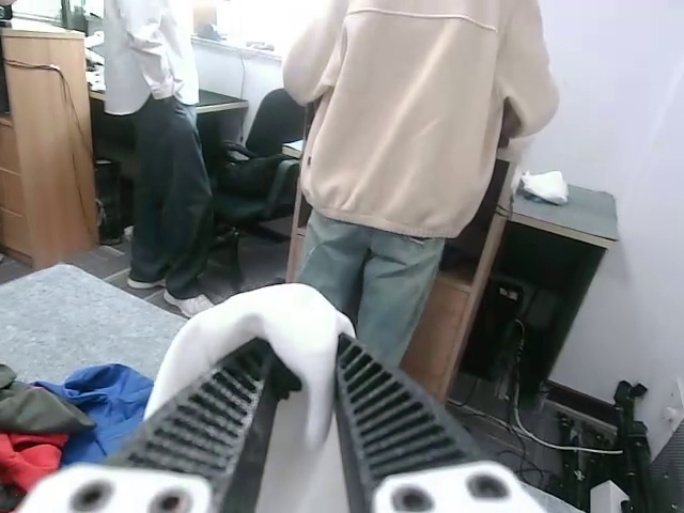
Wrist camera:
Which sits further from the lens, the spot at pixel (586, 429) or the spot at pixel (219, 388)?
the spot at pixel (586, 429)
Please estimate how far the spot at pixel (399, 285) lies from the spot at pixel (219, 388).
1.06 m
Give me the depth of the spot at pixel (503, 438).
1.57 m
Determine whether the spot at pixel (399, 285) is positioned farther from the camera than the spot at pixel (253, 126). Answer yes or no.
no
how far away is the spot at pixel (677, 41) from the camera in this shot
1.35 m
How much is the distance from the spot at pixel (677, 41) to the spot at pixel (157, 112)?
1.58 m
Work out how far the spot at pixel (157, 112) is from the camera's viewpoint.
1.62 m
